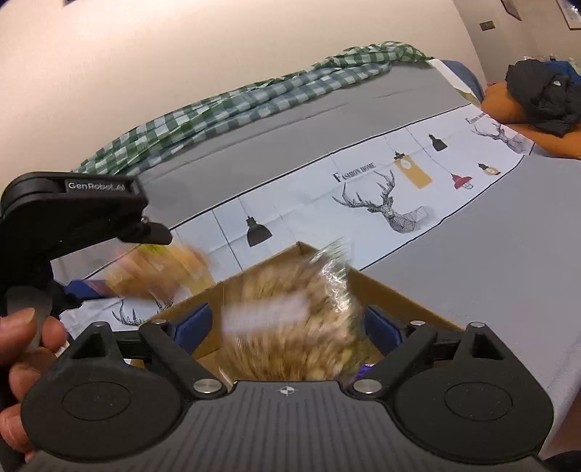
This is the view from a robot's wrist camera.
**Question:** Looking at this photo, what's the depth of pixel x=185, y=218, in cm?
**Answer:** 59.7 centimetres

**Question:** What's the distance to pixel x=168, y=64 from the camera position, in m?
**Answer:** 0.667 metres

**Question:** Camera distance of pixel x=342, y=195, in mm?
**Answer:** 647 millimetres

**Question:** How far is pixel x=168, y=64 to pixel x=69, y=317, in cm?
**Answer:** 80.1 centimetres

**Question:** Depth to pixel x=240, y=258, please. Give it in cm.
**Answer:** 60.8 centimetres

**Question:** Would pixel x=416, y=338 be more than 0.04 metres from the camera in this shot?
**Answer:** Yes

